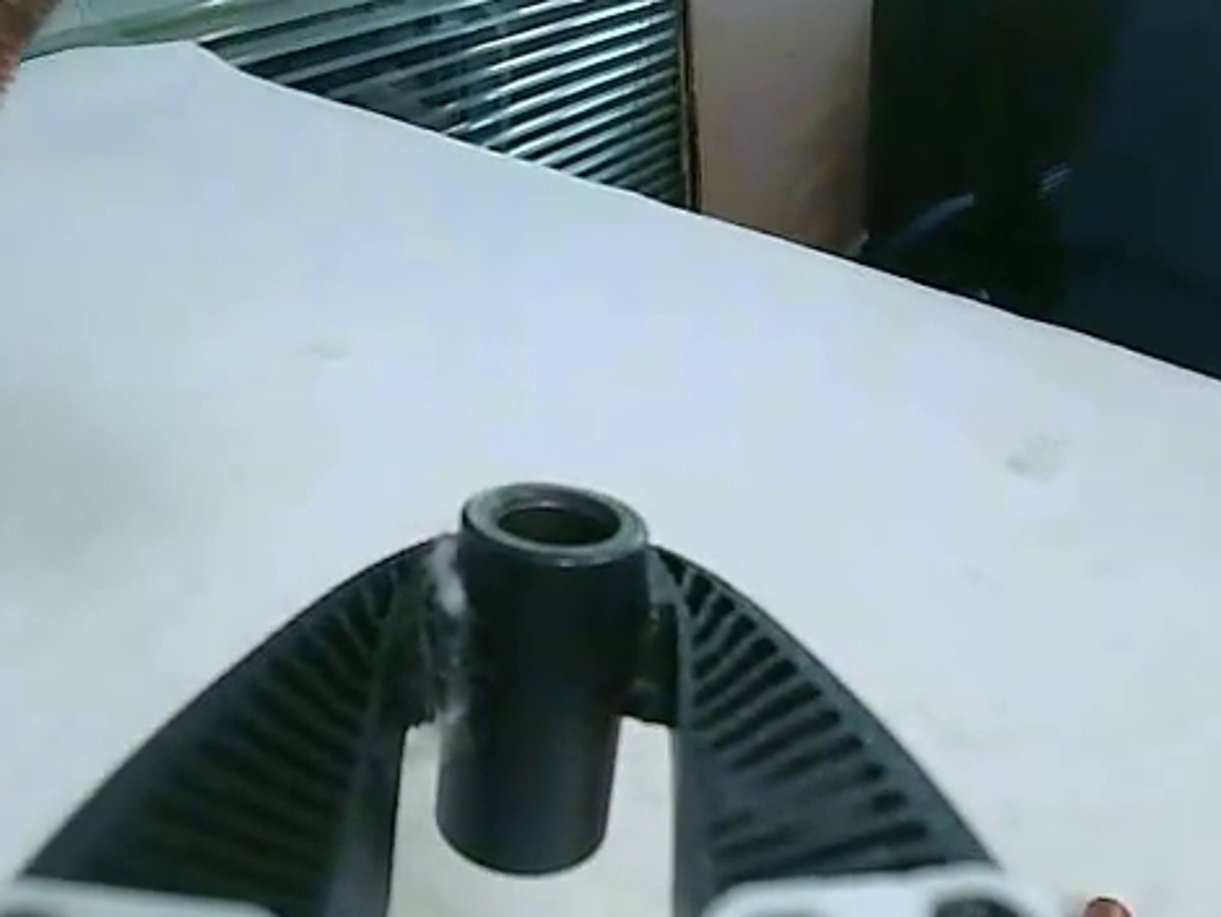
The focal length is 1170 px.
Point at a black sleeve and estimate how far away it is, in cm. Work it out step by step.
Pixel: (539, 668)
Endpoints: (475, 860), (567, 487)
Apparent span = √((567 − 475)² + (860 − 487)²) = 384 px
Real span ≈ 4.1 cm
Depth = focal length × real span ÷ apparent span = 1170 × 4.1 ÷ 384 = 12.5 cm
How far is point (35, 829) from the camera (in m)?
0.26
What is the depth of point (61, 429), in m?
0.40
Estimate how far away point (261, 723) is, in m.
0.10
